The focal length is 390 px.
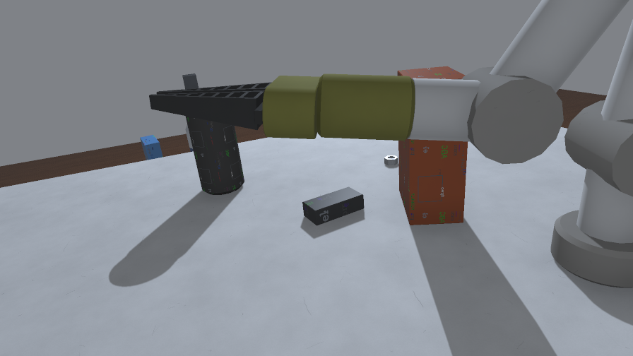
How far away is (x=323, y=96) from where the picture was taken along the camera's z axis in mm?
291

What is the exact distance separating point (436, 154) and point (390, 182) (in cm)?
15.7

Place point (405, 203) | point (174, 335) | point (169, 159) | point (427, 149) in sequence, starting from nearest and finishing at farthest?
point (174, 335) < point (427, 149) < point (405, 203) < point (169, 159)

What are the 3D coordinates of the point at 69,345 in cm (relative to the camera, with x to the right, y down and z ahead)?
(-20.5, 13.9, 32.3)

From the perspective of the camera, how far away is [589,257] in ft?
1.065

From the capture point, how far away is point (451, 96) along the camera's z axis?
0.288 m

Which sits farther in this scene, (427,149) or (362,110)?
(427,149)

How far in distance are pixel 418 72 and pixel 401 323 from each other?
0.908 ft

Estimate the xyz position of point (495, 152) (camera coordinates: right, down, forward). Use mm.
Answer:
(131, -18, 285)

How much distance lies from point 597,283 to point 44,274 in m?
0.545

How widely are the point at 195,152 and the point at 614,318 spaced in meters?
0.504

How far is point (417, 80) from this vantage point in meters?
0.299

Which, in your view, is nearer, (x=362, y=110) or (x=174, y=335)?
(x=362, y=110)

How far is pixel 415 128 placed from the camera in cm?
29.5

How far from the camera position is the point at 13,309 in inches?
14.70

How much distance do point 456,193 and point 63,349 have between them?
39.8cm

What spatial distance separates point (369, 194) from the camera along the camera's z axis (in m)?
0.535

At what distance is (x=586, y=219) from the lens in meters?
0.337

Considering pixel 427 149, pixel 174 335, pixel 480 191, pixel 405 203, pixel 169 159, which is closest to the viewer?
pixel 174 335

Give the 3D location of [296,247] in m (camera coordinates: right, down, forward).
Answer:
(-0.022, 0.077, 0.428)

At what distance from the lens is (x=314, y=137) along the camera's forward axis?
0.290m

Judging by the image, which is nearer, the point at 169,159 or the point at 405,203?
the point at 405,203

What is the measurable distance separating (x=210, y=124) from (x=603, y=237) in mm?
458
